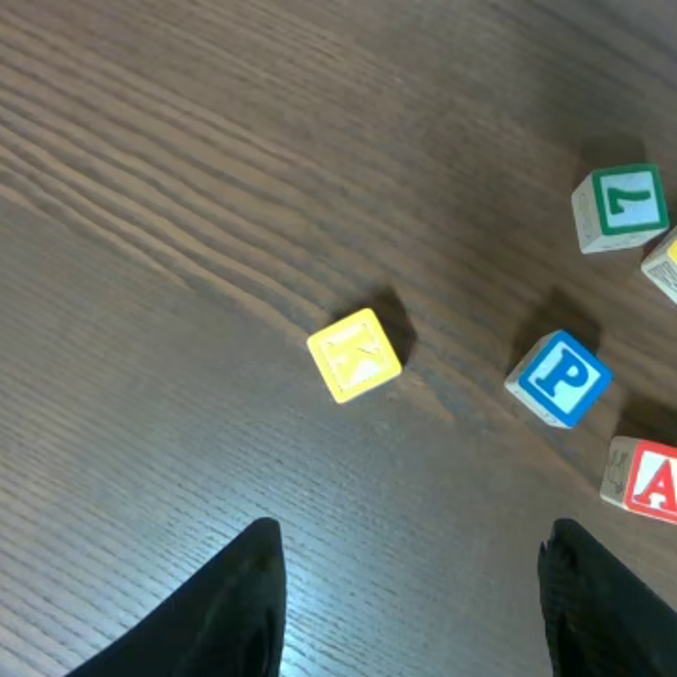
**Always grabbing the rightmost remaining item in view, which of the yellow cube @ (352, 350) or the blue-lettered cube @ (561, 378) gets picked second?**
the yellow cube

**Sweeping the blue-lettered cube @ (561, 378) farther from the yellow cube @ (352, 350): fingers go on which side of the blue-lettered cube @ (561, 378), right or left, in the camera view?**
left

